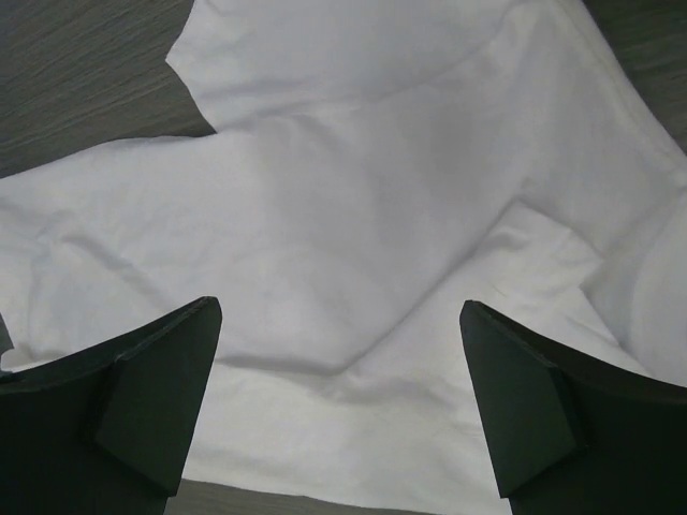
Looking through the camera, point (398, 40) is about 24.9 centimeters away.
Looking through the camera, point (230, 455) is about 38.9 centimeters away.
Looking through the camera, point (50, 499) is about 7.0 centimeters away.
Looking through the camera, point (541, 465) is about 8.8 centimeters away.
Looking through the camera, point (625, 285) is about 23.3 centimeters away.
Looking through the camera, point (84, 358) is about 8.7 centimeters away.
